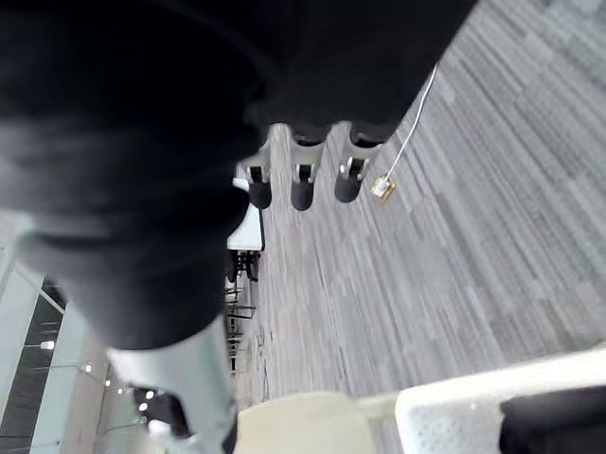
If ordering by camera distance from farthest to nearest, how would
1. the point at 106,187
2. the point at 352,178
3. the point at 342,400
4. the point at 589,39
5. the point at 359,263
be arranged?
the point at 359,263 → the point at 589,39 → the point at 342,400 → the point at 352,178 → the point at 106,187

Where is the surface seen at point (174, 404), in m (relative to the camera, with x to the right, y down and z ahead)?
(-0.029, 0.039, 0.068)

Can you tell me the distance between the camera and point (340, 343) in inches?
65.28

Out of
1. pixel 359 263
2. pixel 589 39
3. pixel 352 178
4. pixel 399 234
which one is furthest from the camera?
pixel 359 263

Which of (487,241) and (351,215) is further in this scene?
(351,215)

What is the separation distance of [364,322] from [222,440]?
4.621 feet

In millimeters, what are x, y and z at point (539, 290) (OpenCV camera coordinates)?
(561, 120, 654)

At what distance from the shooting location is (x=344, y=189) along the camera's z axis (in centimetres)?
17.2

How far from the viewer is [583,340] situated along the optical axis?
56.5 cm

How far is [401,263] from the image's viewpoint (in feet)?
3.775

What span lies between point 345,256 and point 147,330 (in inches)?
64.25

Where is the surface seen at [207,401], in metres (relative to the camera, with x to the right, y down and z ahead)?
(-0.023, 0.043, 0.076)

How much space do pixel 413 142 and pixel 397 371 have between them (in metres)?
0.903

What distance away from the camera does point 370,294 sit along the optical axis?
4.491 ft

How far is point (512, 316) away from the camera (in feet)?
2.331

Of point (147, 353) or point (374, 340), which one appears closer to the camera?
point (147, 353)

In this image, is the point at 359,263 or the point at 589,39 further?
the point at 359,263

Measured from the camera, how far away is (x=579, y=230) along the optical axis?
1.909 ft

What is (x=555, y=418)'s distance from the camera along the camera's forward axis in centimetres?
19.4

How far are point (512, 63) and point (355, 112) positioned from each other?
964 millimetres

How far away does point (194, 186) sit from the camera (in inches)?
2.01

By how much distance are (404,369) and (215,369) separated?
1212 mm

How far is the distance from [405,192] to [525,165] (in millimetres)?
461
